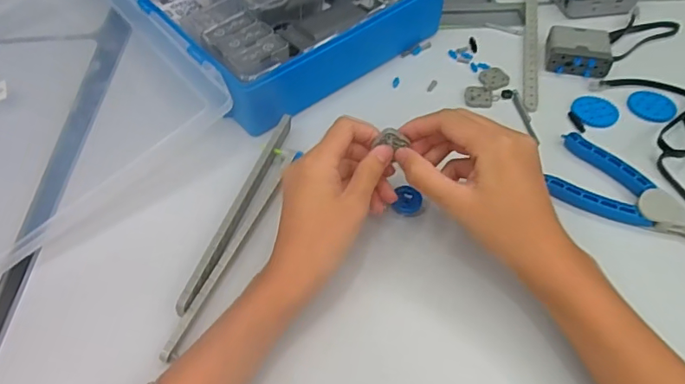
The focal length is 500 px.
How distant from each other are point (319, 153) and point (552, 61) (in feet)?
0.999

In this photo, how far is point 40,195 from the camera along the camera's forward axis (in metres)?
0.417

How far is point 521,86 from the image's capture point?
508 millimetres

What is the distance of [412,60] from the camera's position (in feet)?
1.763

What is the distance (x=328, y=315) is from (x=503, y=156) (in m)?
0.164

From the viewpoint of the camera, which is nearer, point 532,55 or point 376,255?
point 376,255

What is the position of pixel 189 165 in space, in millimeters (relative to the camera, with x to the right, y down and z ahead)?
(-134, -23, 425)

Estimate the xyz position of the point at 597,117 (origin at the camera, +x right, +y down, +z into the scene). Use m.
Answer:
(0.233, -0.071, 0.485)

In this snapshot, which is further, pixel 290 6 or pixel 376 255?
pixel 290 6

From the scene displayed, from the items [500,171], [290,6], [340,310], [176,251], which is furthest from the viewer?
[290,6]

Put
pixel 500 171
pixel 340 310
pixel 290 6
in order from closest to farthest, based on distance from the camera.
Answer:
1. pixel 500 171
2. pixel 340 310
3. pixel 290 6

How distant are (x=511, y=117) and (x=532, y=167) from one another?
0.167m

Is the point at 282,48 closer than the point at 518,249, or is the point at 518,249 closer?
the point at 518,249

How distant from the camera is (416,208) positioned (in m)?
0.416

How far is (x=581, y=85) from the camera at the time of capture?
0.511 meters

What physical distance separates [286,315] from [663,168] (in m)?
0.342

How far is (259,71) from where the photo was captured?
43.2 centimetres

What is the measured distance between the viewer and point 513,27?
22.71 inches

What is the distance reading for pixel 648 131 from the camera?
472 mm

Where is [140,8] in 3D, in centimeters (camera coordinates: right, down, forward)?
(-21.1, -19.2, 49.3)

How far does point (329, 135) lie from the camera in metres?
0.355

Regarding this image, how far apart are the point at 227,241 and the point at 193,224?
0.062m

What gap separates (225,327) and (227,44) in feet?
0.854
